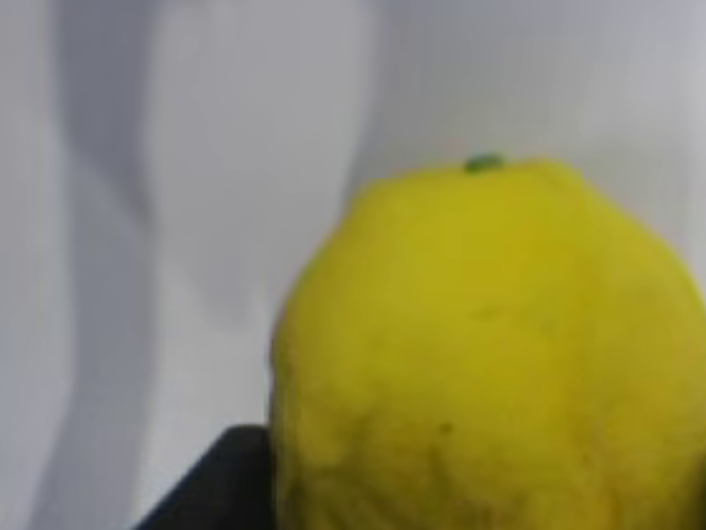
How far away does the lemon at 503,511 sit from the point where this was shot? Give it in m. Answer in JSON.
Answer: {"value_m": 0.107}
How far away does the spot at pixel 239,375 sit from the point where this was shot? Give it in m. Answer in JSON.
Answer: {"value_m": 0.149}
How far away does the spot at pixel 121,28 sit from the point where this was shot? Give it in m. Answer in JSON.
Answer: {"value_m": 0.144}
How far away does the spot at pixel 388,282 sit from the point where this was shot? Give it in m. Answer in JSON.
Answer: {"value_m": 0.117}
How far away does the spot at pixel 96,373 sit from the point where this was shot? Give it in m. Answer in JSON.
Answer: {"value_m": 0.152}
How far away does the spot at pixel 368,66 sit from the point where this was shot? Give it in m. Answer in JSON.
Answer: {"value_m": 0.140}
